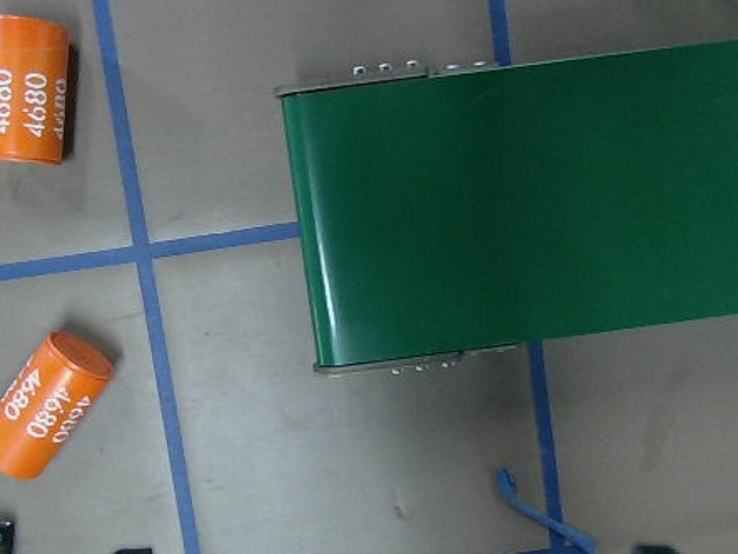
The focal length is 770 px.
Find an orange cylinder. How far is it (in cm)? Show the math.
Position in the image: (49, 399)
Endpoints: (11, 383), (74, 430)
Apparent size = √((74 − 11)² + (430 − 383)²) = 79 px
Real size ≈ 4.6 cm
Depth = focal length × real size / apparent size = 770 × 4.6 / 79 = 44.8 cm
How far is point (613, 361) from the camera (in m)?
0.503
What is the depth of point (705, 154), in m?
0.415
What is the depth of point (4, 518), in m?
0.503
